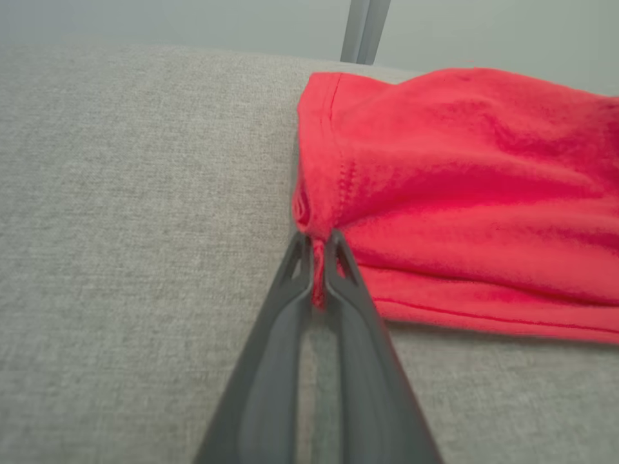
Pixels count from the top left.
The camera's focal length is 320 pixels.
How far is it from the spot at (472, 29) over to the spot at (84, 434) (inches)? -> 28.5in
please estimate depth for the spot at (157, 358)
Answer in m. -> 0.092m
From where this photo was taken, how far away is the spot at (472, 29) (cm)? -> 54.7cm
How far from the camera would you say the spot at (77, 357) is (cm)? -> 8.9cm
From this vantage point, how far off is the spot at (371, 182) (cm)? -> 12.1cm
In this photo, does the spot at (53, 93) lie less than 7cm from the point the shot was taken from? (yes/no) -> No
